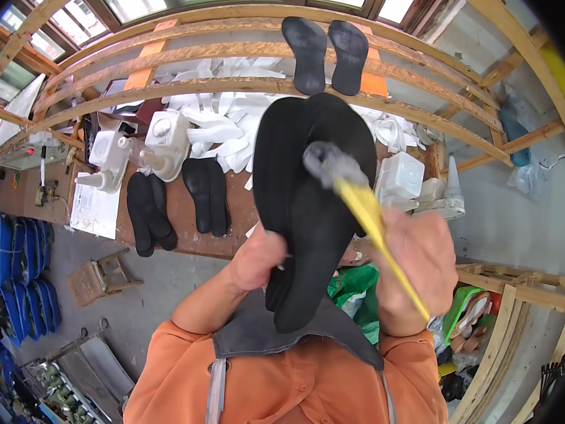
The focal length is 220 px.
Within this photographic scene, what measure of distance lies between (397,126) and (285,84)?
483 mm

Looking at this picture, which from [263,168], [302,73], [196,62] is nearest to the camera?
[263,168]

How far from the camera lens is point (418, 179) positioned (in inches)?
21.71

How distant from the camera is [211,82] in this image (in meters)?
0.31

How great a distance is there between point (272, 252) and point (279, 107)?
0.10 metres

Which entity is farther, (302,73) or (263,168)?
(302,73)

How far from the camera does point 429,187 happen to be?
0.58m

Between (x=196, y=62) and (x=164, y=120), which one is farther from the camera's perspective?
(x=196, y=62)

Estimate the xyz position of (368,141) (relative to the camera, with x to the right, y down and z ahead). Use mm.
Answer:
(70, -57, 161)

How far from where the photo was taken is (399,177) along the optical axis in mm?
545

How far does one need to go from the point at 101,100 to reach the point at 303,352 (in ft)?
1.96

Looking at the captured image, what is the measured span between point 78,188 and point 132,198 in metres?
0.37

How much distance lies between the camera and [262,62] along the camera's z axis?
1.787 feet

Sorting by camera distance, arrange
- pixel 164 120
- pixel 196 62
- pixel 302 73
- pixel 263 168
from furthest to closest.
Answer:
pixel 196 62, pixel 164 120, pixel 302 73, pixel 263 168

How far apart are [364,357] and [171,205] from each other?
2.122 feet

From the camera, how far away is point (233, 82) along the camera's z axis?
0.31 m

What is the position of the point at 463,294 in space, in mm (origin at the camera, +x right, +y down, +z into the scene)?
(667, 290, 547)

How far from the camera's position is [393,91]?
2.068ft

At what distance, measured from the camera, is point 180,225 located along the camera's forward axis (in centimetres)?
62.9

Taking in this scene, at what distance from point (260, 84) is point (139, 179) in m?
0.52

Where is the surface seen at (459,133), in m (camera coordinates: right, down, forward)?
(0.399, -0.178, 0.343)

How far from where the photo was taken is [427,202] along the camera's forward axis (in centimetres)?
58.2
